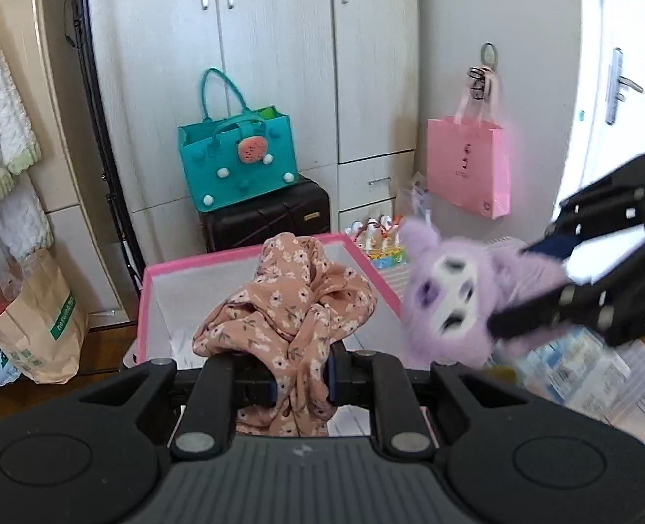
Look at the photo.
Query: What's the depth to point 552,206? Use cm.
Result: 84.0
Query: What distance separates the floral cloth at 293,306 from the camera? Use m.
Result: 0.132
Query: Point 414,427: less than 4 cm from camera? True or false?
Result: false
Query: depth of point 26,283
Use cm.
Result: 77.4
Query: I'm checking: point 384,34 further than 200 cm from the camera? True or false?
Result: false
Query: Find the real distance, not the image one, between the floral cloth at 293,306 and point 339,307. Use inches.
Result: 0.8
